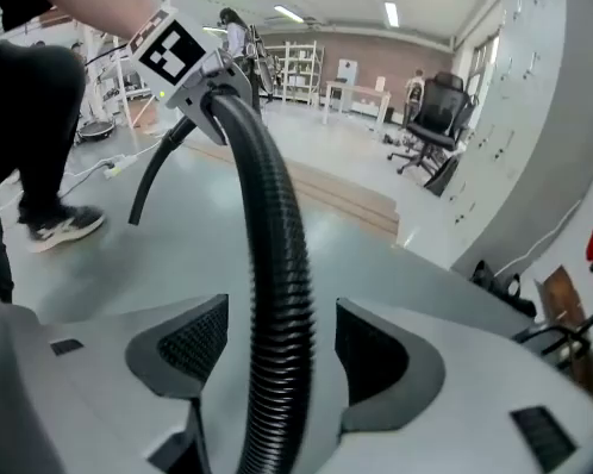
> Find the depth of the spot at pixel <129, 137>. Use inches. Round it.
The camera is 36 inches from the spot at pixel <129, 137>.
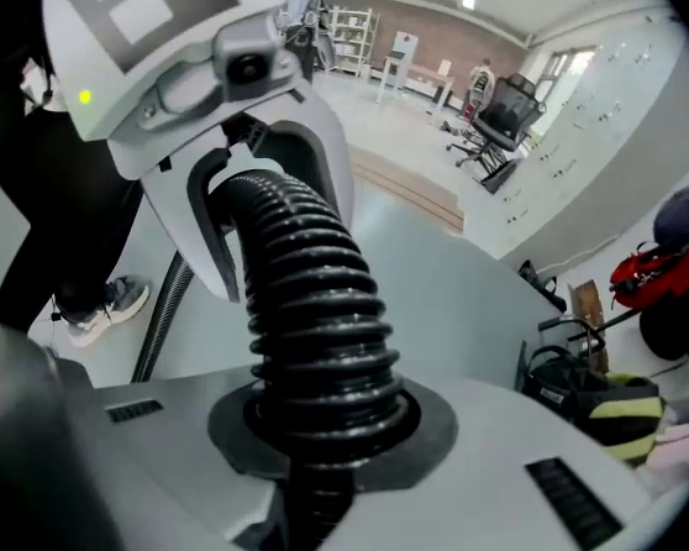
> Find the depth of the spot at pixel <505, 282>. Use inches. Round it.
The camera is 23 inches from the spot at pixel <505, 282>.
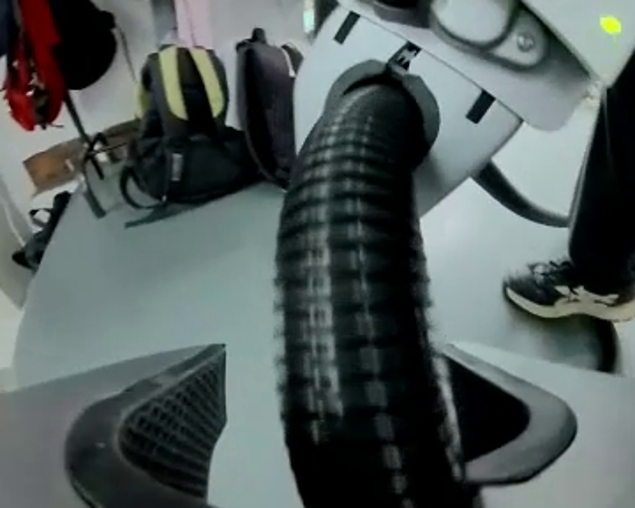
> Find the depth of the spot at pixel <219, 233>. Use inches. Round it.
The camera is 26 inches from the spot at pixel <219, 233>.
